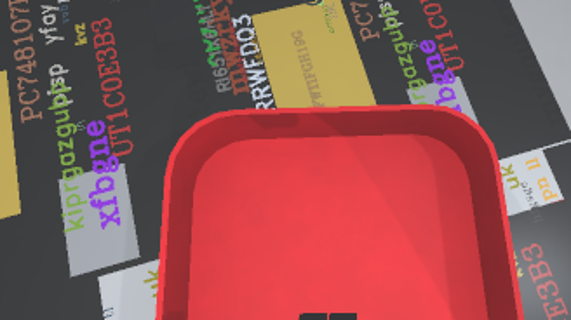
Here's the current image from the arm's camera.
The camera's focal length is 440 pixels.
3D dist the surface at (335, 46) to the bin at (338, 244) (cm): 16
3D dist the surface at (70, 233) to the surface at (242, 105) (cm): 15
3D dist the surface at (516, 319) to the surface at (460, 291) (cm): 5
